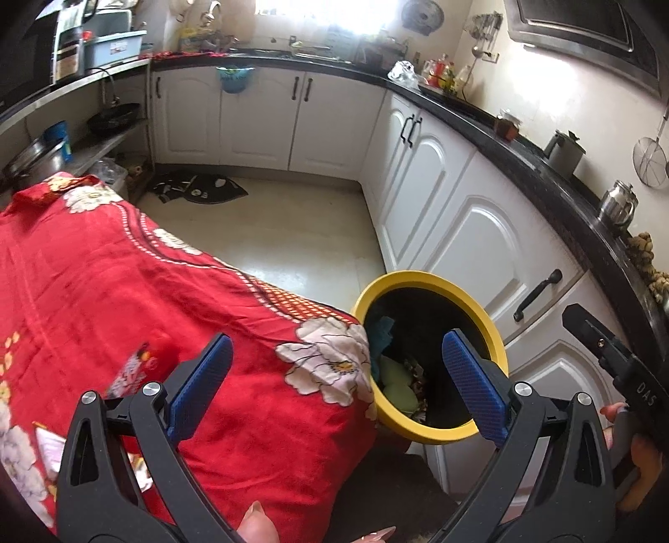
How far away from the viewer does point (170, 111) sit? Measure in m. Reply in plain English.
0.999 metres or so.
camera to point (419, 461) longer than camera to point (182, 400)? Yes or no?
yes
distance from camera to point (203, 110)? Measure in m. Reply in plain English.
Maybe 1.044 metres.
From the camera, how far is point (309, 272)? Measure in m. Reply in plain English.
Looks like 1.066 metres.
What's the distance from my viewpoint to point (467, 85)? Measure in m. Reply in plain English.
Close to 1.107 metres.
